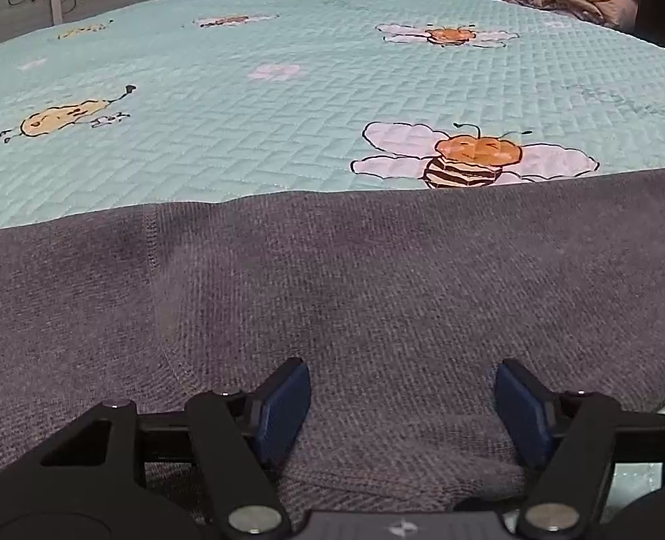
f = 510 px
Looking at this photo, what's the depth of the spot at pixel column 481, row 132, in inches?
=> About 12.5 inches.
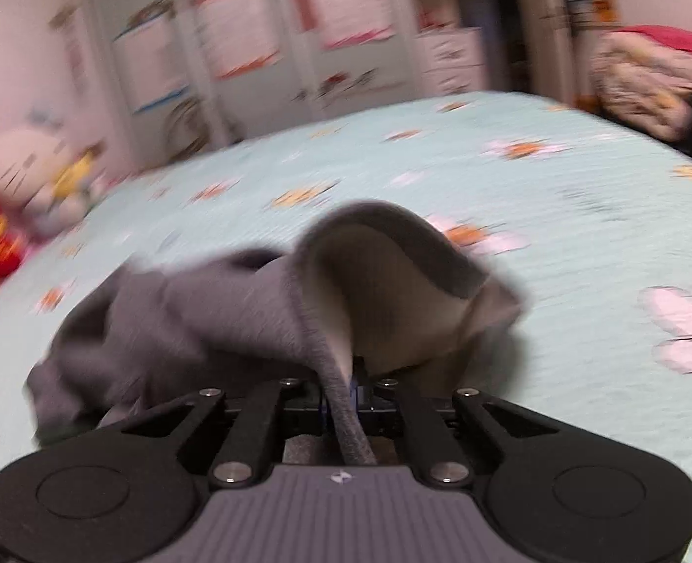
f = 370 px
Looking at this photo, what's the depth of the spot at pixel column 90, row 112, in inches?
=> About 71.5 inches.
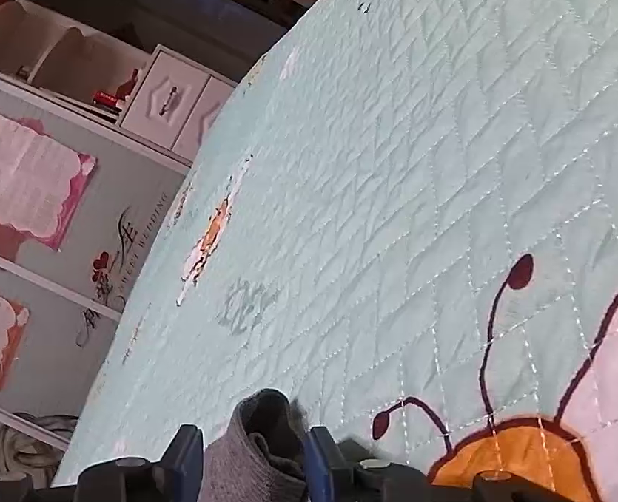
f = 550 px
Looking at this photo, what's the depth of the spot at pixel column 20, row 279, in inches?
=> About 82.4 inches.
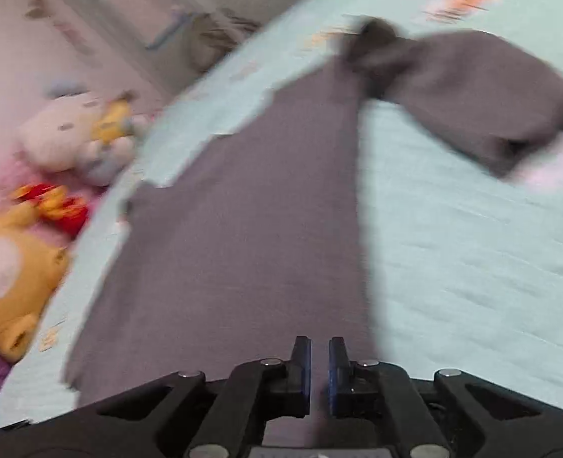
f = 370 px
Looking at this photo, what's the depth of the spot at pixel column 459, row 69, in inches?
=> About 9.1 inches.
